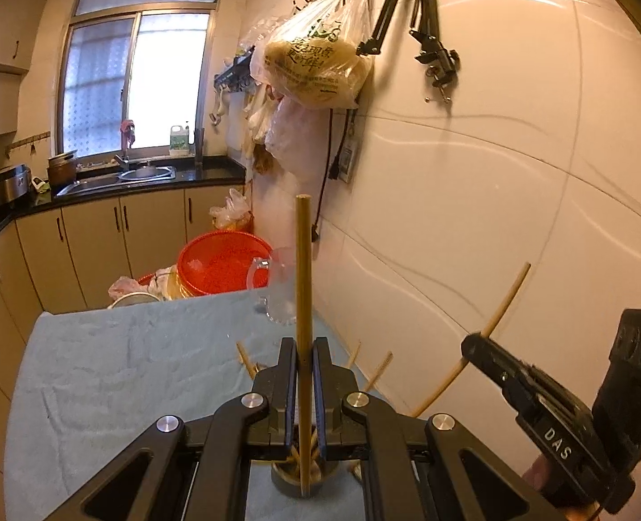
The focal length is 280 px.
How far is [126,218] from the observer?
1187 millimetres

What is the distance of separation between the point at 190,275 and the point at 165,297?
0.382 feet

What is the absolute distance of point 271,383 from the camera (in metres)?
0.086

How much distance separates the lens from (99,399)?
304 millimetres

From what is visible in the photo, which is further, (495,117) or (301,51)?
(301,51)

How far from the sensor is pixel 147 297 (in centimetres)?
79.6

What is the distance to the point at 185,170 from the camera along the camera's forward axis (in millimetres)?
1484

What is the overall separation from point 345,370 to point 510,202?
0.376 meters

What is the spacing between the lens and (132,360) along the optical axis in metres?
0.401

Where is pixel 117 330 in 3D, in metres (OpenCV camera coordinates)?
(-0.427, 0.143, 0.452)

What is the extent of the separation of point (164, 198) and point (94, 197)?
40.5cm

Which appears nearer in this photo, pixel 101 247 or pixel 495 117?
pixel 495 117

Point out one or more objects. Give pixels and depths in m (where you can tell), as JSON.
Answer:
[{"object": "red basin", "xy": [222, 262], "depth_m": 1.020}, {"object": "grey utensil holder", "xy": [298, 484]}, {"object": "white tiled wall", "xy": [508, 191], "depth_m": 0.324}, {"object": "light wooden chopstick", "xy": [302, 267], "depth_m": 0.097}, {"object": "blue towel", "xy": [128, 370], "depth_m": 0.378}]

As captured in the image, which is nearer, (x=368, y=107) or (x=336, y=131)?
(x=368, y=107)

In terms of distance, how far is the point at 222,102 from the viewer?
1383mm

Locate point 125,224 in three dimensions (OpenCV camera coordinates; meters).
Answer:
(-1.039, -0.207, 1.199)

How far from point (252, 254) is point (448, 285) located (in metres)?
0.762

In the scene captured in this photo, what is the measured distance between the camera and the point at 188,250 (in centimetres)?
88.8
